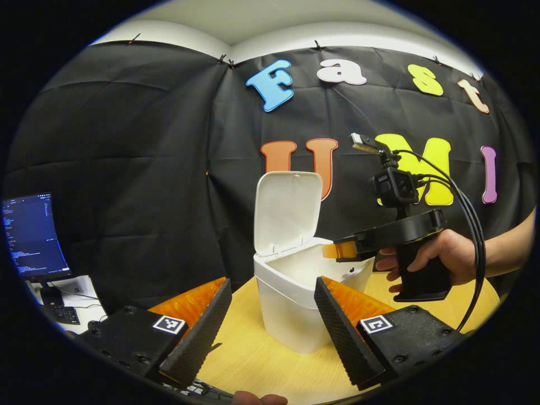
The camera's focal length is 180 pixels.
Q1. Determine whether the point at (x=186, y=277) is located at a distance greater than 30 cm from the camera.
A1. Yes.

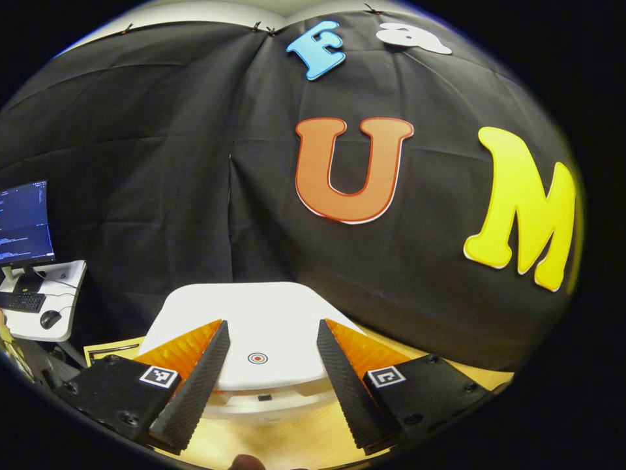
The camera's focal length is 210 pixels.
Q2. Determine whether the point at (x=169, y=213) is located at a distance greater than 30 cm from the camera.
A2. Yes.

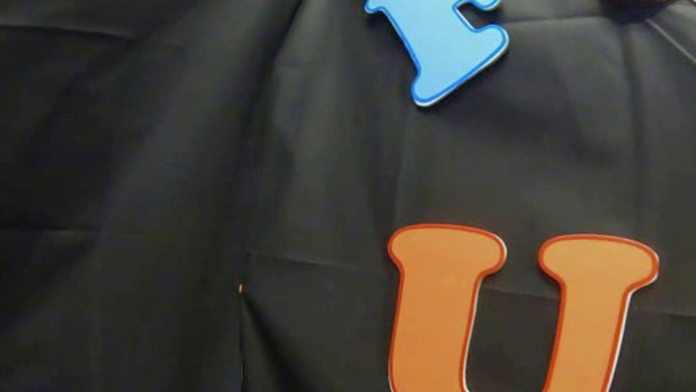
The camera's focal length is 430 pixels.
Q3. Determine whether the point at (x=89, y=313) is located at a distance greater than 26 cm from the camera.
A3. Yes.

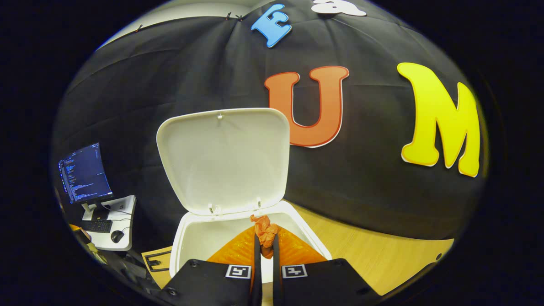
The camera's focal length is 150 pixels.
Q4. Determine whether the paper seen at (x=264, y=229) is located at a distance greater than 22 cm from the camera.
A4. No.

